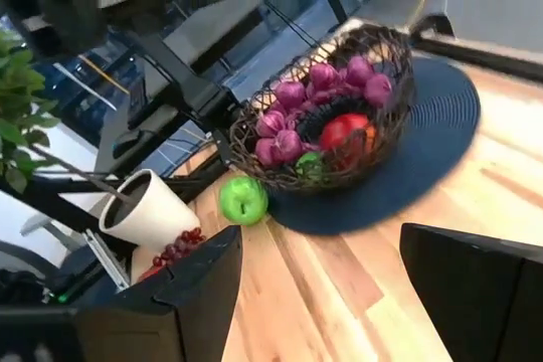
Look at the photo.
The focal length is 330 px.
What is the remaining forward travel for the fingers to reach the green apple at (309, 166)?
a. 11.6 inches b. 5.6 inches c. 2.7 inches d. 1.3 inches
a

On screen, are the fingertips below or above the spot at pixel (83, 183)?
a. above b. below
b

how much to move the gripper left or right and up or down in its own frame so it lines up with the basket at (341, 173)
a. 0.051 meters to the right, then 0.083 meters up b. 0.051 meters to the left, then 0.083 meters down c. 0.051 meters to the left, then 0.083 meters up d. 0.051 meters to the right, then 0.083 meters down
d

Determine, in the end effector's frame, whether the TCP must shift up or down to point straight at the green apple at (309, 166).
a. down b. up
a

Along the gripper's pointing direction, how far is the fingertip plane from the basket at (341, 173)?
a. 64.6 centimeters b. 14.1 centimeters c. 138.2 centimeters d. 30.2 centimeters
d

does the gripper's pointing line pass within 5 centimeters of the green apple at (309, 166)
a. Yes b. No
b

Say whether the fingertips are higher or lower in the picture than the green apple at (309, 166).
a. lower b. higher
a

